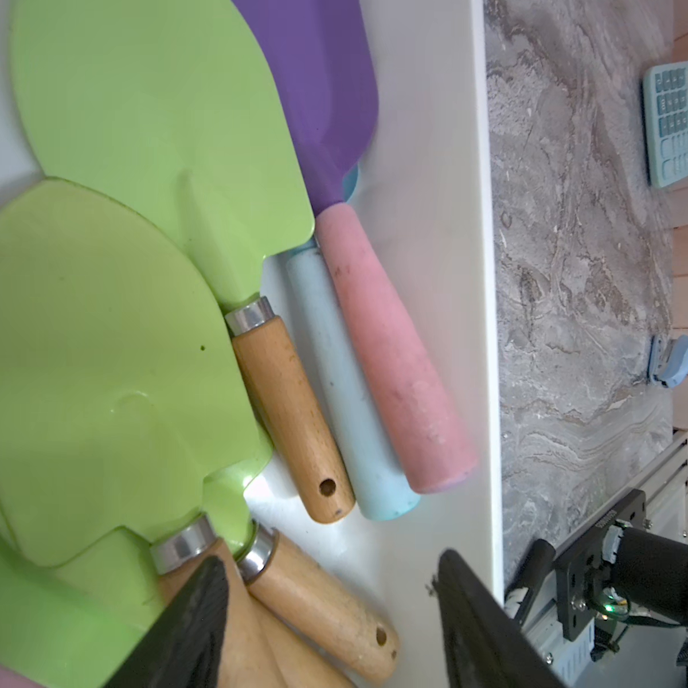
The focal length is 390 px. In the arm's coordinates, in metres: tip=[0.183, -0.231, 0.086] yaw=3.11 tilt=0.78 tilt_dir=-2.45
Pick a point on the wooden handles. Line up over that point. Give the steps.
Wooden handles: pixel (315, 596)
Spot straight below the gripper: (237, 499)
Offset right in the picture ≈ 0.027 m
Offset up in the picture ≈ -0.038 m
Picture right, in the arm's axes = (cos(yaw), sin(yaw)) = (cos(3.11), sin(3.11)) = (-1.000, 0.032)
Picture up, in the arm's axes = (-sin(yaw), cos(yaw)) = (-0.032, -1.000)
Move = offset right × picture right + offset up × picture up = 0.027 × (-1.000, 0.032) + (-0.038) × (-0.032, -1.000) = (-0.026, 0.039) m
Goal = tip + move = (0.183, -0.231) + (-0.026, 0.039) = (0.157, -0.192) m
Distance to move = √((-0.026)² + 0.039²) = 0.047 m
Lined up already (within 0.02 m)? 0.047 ≥ 0.02, so no
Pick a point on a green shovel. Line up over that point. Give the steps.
Green shovel: pixel (89, 370)
Spot straight below the gripper: (237, 499)
Offset right in the picture ≈ -0.047 m
Offset up in the picture ≈ 0.046 m
Picture right, in the arm's axes = (cos(yaw), sin(yaw)) = (cos(3.11), sin(3.11)) = (-1.000, 0.032)
Picture up, in the arm's axes = (-sin(yaw), cos(yaw)) = (-0.032, -1.000)
Move = offset right × picture right + offset up × picture up = -0.047 × (-1.000, 0.032) + 0.046 × (-0.032, -1.000) = (0.046, -0.048) m
Goal = tip + move = (0.183, -0.231) + (0.046, -0.048) = (0.229, -0.279) m
Distance to move = √(0.046² + (-0.048)²) = 0.066 m
Lined up already (within 0.02 m)? 0.066 ≥ 0.02, so no
